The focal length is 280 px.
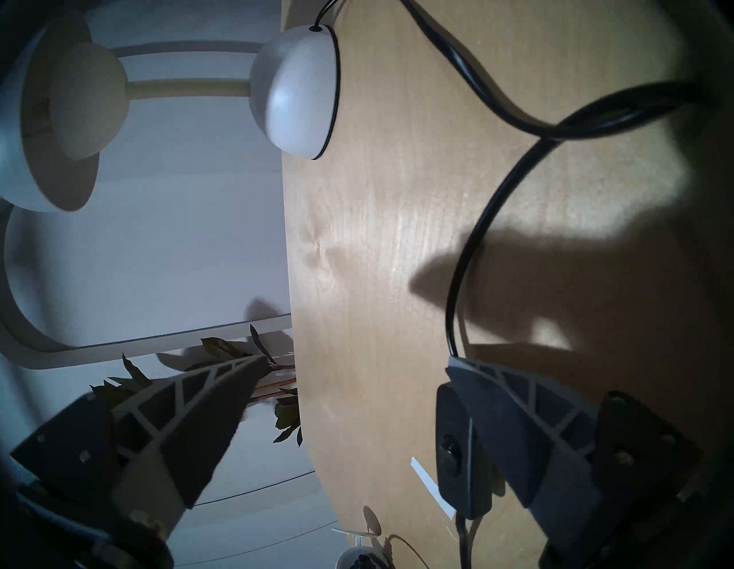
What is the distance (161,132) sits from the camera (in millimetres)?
1035

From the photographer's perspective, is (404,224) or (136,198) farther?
(136,198)

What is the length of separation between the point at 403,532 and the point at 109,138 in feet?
1.334

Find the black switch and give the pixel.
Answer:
(456,449)

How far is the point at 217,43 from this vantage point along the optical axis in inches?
44.87

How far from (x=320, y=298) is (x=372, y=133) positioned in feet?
0.622

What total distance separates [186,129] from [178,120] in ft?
0.166

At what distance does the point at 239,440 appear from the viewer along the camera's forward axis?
1586 millimetres

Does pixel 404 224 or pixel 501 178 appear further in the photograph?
pixel 404 224

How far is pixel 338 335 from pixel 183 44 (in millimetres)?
1682

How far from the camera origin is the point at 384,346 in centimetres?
19.6

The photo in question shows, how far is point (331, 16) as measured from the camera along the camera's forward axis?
0.193m

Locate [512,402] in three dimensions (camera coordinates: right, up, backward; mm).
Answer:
(40, -32, -70)

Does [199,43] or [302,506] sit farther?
[302,506]

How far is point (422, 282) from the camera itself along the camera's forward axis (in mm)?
148

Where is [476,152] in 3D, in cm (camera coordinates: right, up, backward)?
(4.5, 5.2, -10.5)

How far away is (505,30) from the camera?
8.1 centimetres

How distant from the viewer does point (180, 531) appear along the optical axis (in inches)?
58.18
